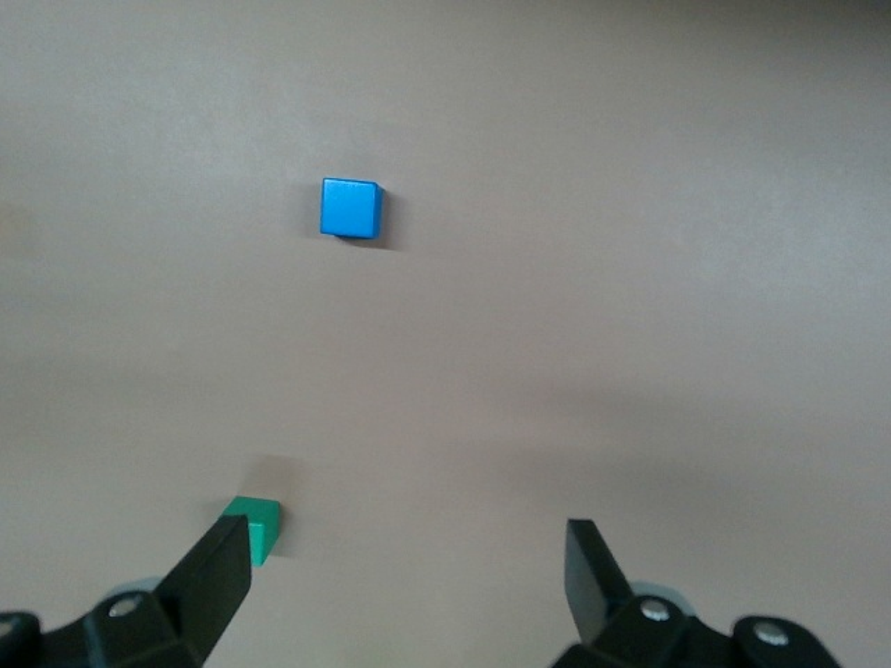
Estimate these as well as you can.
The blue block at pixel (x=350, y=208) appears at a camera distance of 48.6 centimeters.
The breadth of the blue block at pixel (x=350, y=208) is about 5.5 centimeters.
